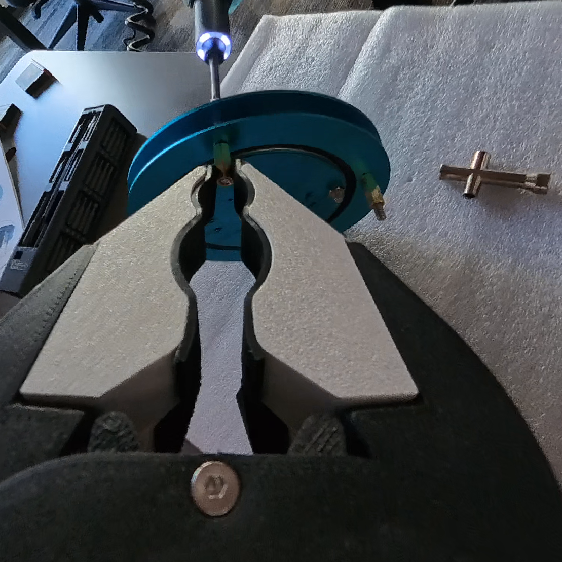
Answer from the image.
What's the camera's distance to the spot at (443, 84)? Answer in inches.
9.5 inches

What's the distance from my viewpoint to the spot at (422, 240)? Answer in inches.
8.6 inches

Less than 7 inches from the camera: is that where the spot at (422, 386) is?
yes

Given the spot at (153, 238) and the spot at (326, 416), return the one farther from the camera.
the spot at (153, 238)

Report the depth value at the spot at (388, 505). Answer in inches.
2.2 inches

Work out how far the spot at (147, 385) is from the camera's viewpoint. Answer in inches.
2.8 inches

